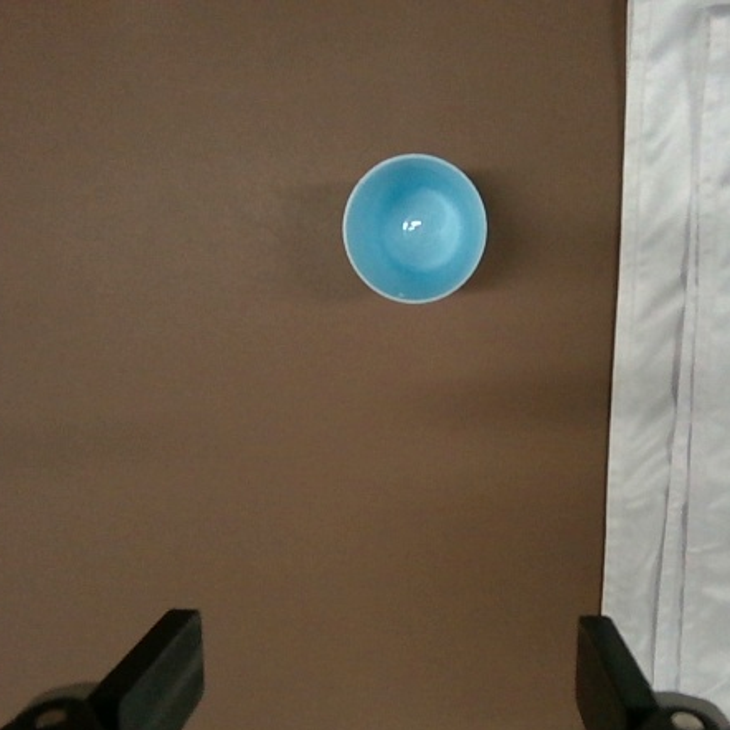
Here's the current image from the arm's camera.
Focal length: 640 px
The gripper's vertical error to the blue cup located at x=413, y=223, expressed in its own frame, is 0.16 m up.
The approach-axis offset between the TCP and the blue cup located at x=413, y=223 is 0.26 m.
